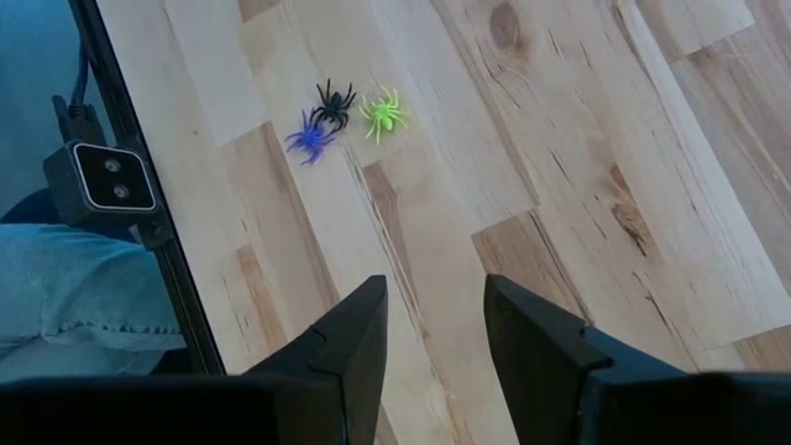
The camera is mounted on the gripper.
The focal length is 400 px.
Relative to the gripper, how far over to the left or right is the black spider seen at (336, 104)? For the black spider seen at (336, 104): 5 cm to the left.
Determine whether the gripper is lined up with the purple spider seen at (312, 140) to a tolerance of 4 cm. No
Is the green spider seen at (383, 113) still farther away than 7 cm along the line the tool tip is pointing? Yes
Is the pointing axis of your fingers within 2 cm of the green spider seen at (383, 113)? No
how far do I still have to push forward to be even with the purple spider seen at (312, 140) 16 cm along the approach axis.
up or down in the picture so the gripper points at the black spider seen at (336, 104) In the picture, up.
